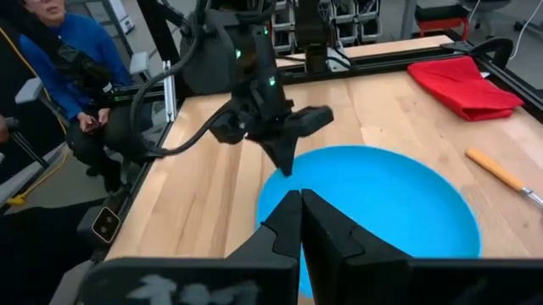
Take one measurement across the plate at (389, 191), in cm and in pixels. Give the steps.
Actual size: about 25.4 cm
Opposite edges: (272, 175), (475, 219)
Size in pixels = sqrt((475 - 272)^2 + (219 - 175)^2) = 208 px
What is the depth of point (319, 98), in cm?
62.8
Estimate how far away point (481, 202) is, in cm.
37.2
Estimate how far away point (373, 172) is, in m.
0.406
